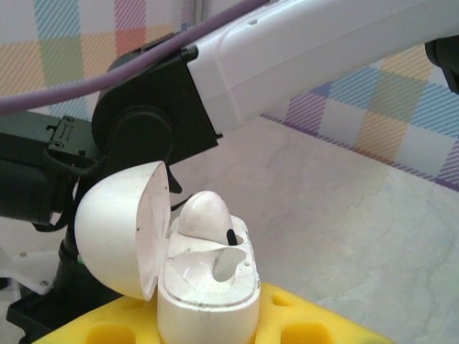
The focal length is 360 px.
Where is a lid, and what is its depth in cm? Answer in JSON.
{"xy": [122, 217], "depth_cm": 6.5}
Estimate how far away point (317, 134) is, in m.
0.861
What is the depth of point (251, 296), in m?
0.065
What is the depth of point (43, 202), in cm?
22.2
